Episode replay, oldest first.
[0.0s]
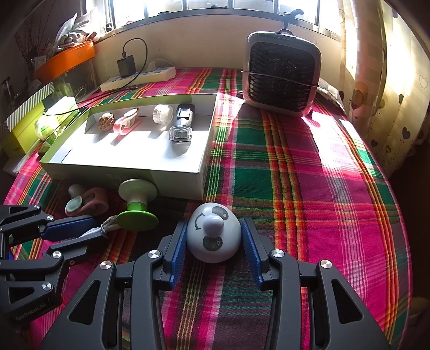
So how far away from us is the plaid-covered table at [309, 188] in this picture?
14.9 centimeters.
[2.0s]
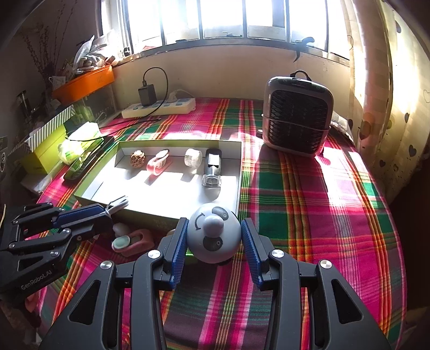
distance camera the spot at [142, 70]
47.9 centimeters.
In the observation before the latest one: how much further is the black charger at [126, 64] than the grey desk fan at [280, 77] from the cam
16.4 centimeters.
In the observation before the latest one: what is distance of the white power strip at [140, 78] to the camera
36.3 centimeters.
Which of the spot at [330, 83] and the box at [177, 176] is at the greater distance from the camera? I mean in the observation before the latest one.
The spot at [330, 83].
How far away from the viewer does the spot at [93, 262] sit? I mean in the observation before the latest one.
10.2 centimeters.
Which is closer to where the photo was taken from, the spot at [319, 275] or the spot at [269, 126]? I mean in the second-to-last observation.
The spot at [319, 275].
